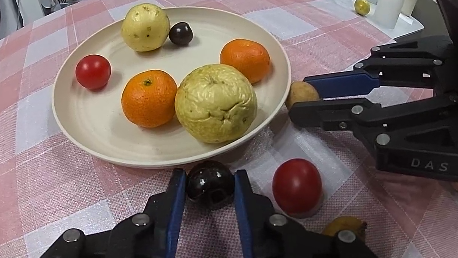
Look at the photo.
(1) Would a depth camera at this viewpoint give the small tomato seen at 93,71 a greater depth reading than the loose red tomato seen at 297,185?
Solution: yes
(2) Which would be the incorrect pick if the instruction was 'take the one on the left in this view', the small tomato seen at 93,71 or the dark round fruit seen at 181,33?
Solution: the dark round fruit
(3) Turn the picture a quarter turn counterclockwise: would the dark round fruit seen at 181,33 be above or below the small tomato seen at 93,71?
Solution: above
